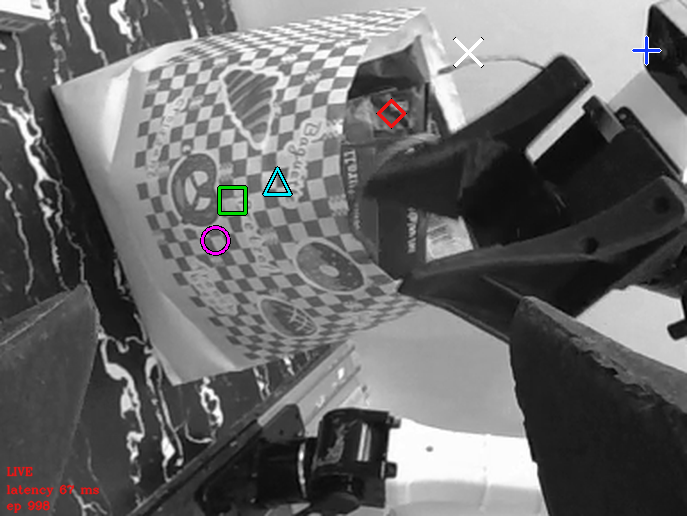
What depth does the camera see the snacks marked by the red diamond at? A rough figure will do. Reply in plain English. From the viewpoint of this photo, the snacks marked by the red diamond is 46 centimeters away.
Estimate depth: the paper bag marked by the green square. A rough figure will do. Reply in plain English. The paper bag marked by the green square sits 44 centimeters from the camera.
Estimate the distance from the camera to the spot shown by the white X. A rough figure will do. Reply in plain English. The camera depth at the spot shown by the white X is 82 centimeters.
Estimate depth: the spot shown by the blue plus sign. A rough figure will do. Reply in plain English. The image puts the spot shown by the blue plus sign at a depth of 32 centimeters.
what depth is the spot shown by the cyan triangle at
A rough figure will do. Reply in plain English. The distance between the lens and the spot shown by the cyan triangle is 42 centimeters.
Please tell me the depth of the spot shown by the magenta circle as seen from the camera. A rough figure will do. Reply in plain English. In camera coordinates, the spot shown by the magenta circle has a depth of 47 centimeters.
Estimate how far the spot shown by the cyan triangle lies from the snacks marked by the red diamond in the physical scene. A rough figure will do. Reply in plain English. In the real scene, the snacks marked by the red diamond and the spot shown by the cyan triangle are separated by 10 centimeters, point to point.
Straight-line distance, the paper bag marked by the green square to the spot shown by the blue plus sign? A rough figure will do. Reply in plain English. The distance of the paper bag marked by the green square from the spot shown by the blue plus sign is about 25 centimeters.
